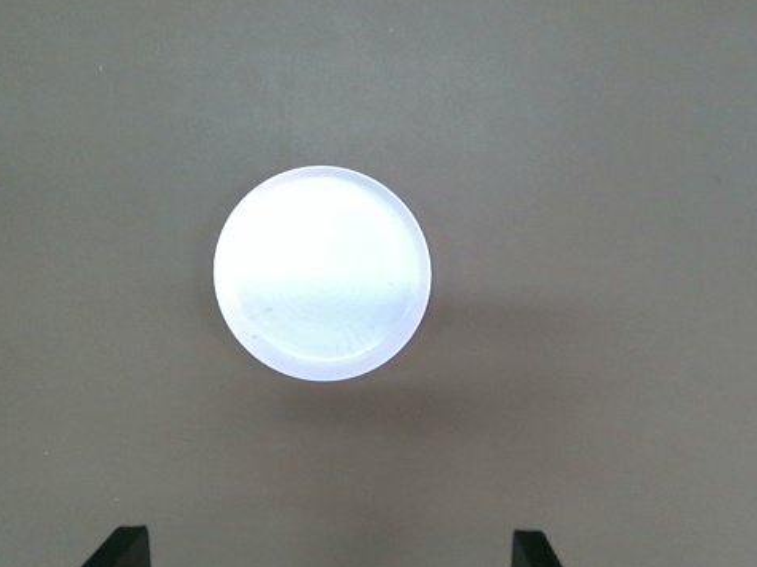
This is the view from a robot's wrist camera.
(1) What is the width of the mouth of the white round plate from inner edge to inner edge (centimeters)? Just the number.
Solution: 17.3
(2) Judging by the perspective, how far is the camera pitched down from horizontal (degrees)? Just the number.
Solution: 82
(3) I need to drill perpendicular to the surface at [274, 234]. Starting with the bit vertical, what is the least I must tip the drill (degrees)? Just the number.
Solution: 4
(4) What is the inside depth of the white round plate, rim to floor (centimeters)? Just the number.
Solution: 1.4
